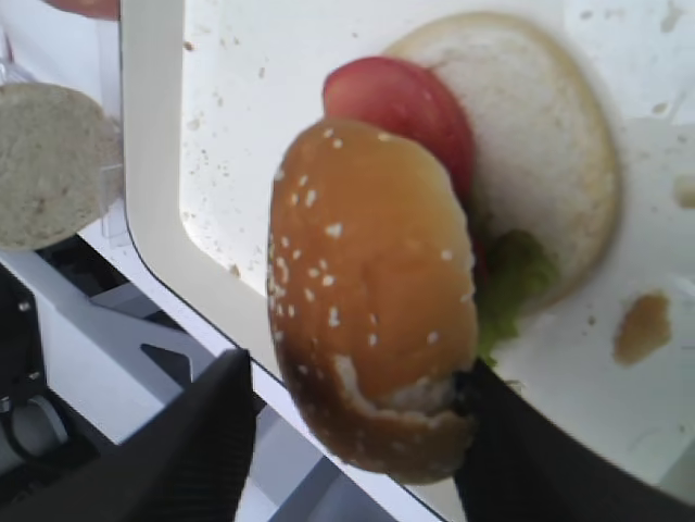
To be in line with the tomato slice at (394,95), the fingertips should slide 1.2 cm to the right.
To be level with the tomato slice at (394,95), the gripper must still advance 5.0 cm.
To line up on the tomato slice at (394,95), the camera view shows the gripper should go up.
